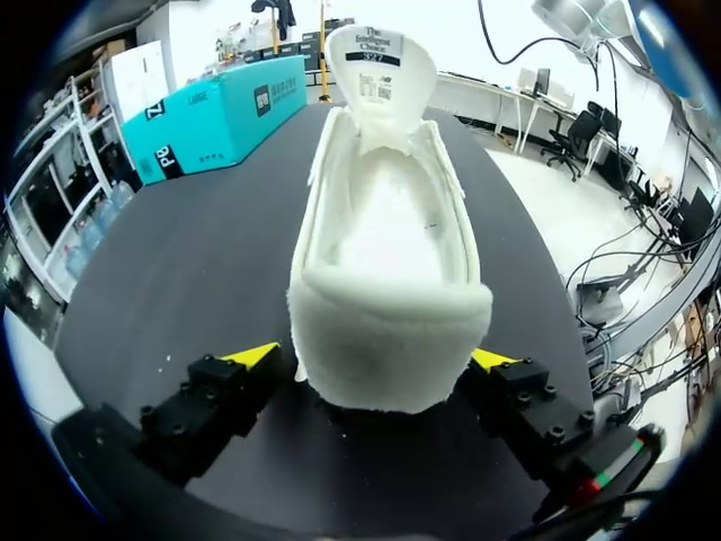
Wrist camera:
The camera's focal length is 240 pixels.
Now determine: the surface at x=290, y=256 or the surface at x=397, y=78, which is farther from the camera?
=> That would be the surface at x=290, y=256.
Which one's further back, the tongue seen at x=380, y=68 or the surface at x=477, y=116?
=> The surface at x=477, y=116.
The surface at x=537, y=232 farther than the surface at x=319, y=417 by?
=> Approximately 101 millimeters.
